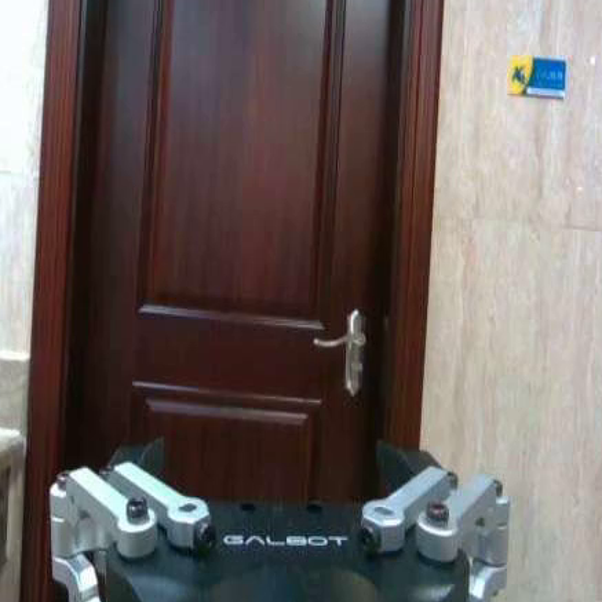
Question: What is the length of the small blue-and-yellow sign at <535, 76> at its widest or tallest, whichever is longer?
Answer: 12.3 centimetres.

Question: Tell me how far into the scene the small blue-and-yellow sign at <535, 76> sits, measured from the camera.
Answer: 95.0 centimetres.

